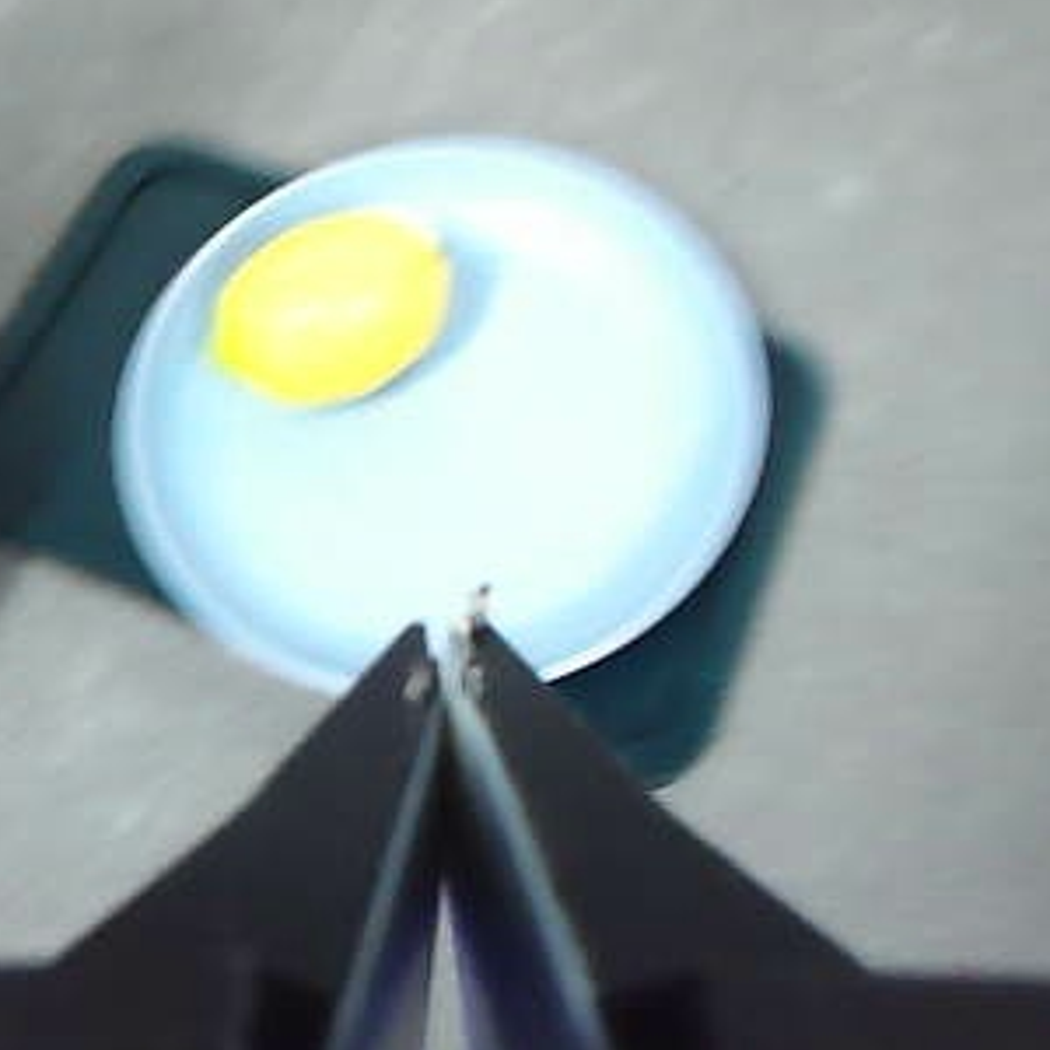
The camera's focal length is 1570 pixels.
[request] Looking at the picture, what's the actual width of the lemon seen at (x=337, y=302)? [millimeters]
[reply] roughly 72mm
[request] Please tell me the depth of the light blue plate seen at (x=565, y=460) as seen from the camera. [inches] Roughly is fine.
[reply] roughly 20in
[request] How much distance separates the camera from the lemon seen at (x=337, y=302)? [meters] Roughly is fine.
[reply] roughly 0.48m
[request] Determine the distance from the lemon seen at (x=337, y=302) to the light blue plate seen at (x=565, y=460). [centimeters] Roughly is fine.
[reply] roughly 9cm
